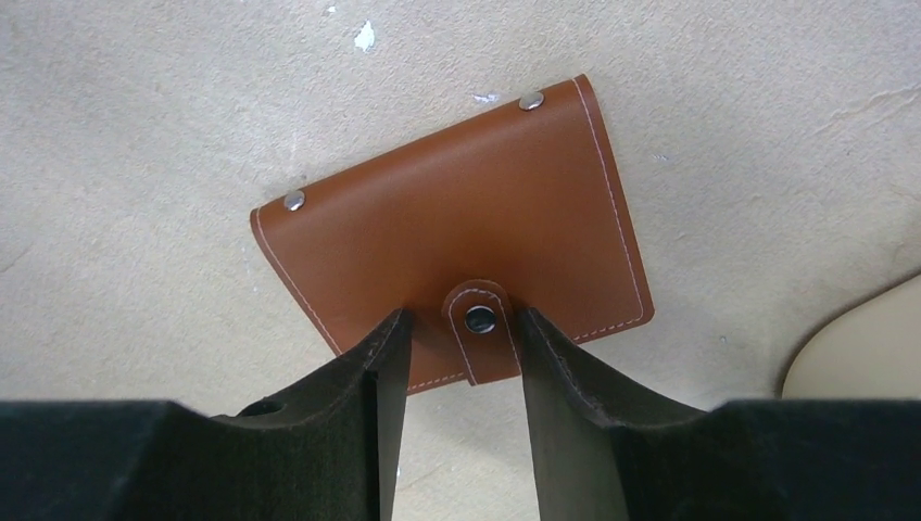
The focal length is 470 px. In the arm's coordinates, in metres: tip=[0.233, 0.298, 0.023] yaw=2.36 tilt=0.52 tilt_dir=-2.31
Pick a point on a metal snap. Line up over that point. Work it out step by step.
Metal snap: at (481, 317)
Where the gripper would land: (464, 316)
Gap right in the image ~ 0.005 m
Gap up in the image ~ 0.002 m
Image right, in the arm's axes = (cos(yaw), sin(yaw)) = (cos(2.36), sin(2.36)) = (-0.710, 0.704)
Image up, in the arm's axes = (-sin(yaw), cos(yaw)) = (-0.704, -0.710)
Move = gap right * image right + gap up * image up = 0.005 * (-0.710, 0.704) + 0.002 * (-0.704, -0.710) = (-0.005, 0.002) m
Goal = tip + move = (0.233, 0.298) + (-0.005, 0.002) = (0.228, 0.300) m
Distance to move = sqrt((-0.005)**2 + 0.002**2) = 0.005 m
Lined up to begin with (within 0.02 m)? 0.005 < 0.02, so yes
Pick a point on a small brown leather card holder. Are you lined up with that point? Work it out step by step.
Small brown leather card holder: at (475, 223)
Where the gripper would land: (464, 316)
Gap right in the image ~ 0.003 m
Gap up in the image ~ 0.031 m
Image right, in the arm's axes = (cos(yaw), sin(yaw)) = (cos(2.36), sin(2.36)) = (-0.710, 0.704)
Image up, in the arm's axes = (-sin(yaw), cos(yaw)) = (-0.704, -0.710)
Move = gap right * image right + gap up * image up = 0.003 * (-0.710, 0.704) + 0.031 * (-0.704, -0.710) = (-0.024, -0.020) m
Goal = tip + move = (0.233, 0.298) + (-0.024, -0.020) = (0.209, 0.278) m
Distance to move = sqrt((-0.024)**2 + (-0.020)**2) = 0.031 m
Lined up (within 0.02 m)? 0.031 >= 0.02, so no
